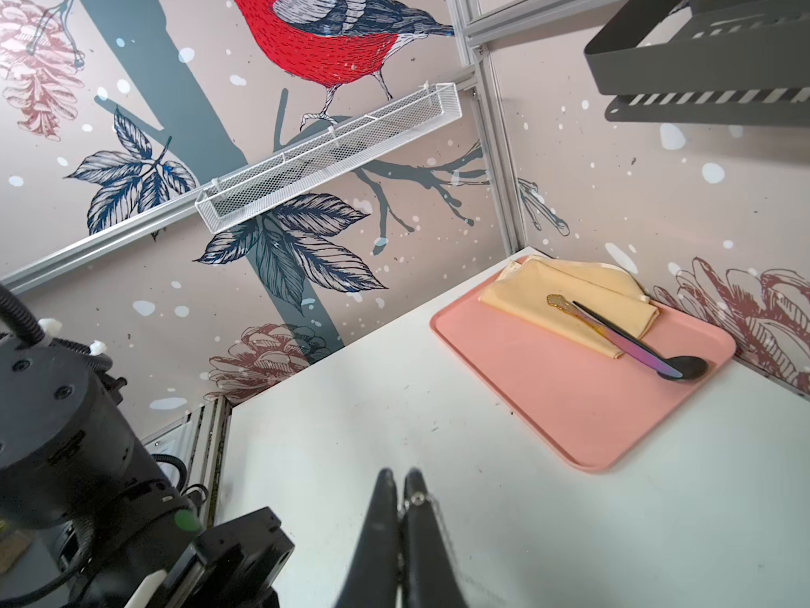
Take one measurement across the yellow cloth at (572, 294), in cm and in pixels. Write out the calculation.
Actual size: about 26.9 cm
Opposite edges: (507, 267), (648, 327)
Size in the image = sqrt((648 - 507)^2 + (327 - 267)^2) = 153 px
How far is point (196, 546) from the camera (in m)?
0.167
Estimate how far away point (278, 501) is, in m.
0.522
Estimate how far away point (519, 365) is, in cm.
55.3
